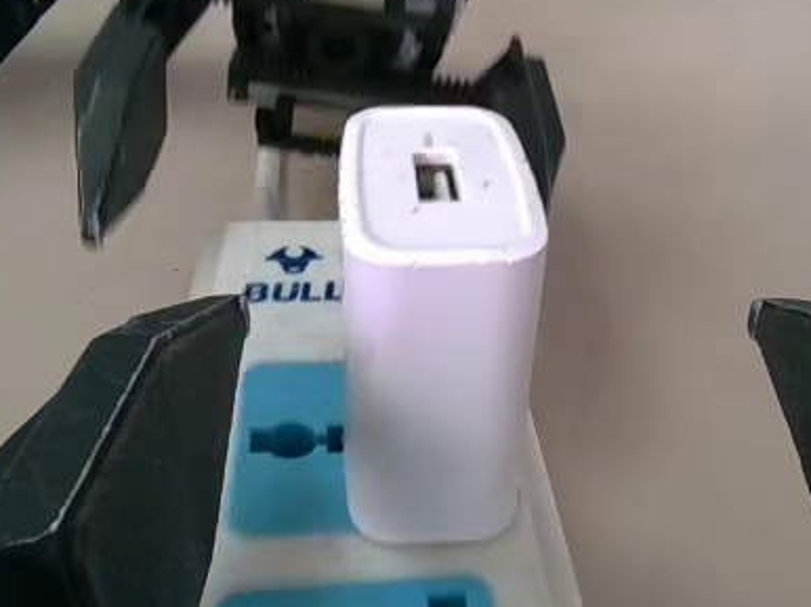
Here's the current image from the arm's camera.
False or true: from the camera, it is false that the power strip is right of the white charger?
Answer: true
In a mirrored, selfie-style preview of this shot, which way from the power strip is the white charger: right or left?
Answer: left
When a scanner sweeps this picture from top to bottom, does it reach the white charger later than the power strip?
Answer: no
